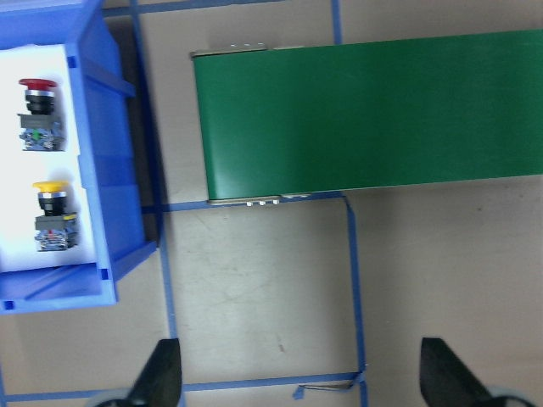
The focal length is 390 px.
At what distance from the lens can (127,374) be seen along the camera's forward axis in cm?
51.5

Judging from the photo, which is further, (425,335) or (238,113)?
(425,335)

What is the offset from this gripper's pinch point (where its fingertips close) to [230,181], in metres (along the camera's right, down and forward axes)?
(-0.059, -0.083, 0.258)

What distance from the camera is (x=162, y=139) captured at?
1.587ft

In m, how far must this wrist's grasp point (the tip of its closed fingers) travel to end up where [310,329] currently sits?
0.363

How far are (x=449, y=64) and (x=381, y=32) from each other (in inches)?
4.03

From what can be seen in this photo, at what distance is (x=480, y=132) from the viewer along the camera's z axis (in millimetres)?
412

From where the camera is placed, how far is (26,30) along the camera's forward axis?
1.404 feet

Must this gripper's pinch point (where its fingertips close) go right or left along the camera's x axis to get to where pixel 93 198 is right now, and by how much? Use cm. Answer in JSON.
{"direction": "left", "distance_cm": 17.4}

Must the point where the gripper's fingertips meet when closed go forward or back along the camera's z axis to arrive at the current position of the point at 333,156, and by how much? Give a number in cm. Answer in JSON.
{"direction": "forward", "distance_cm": 25.5}

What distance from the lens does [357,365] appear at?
51.0cm

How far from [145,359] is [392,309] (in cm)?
32.6

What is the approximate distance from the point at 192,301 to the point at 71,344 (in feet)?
0.556

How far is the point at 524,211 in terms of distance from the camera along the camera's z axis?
489 mm

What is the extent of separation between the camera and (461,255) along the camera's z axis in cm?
49.5

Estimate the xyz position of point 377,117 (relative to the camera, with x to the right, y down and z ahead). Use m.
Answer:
(0.108, -0.092, 0.412)

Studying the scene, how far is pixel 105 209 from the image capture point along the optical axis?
0.386 meters

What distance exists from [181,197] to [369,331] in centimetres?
29.3

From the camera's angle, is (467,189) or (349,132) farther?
(467,189)

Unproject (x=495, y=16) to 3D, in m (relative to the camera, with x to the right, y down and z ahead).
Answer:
(0.265, -0.226, 0.468)

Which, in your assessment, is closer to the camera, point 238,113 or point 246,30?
point 238,113

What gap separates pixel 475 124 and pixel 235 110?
252 millimetres

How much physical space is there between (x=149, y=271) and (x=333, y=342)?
25.2 centimetres

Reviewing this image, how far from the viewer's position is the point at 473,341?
1.659 ft

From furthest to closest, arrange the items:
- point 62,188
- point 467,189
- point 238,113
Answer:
point 467,189, point 62,188, point 238,113

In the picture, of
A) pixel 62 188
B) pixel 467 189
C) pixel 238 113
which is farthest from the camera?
pixel 467 189

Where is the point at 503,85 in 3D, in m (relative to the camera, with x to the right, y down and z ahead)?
(0.239, -0.125, 0.408)
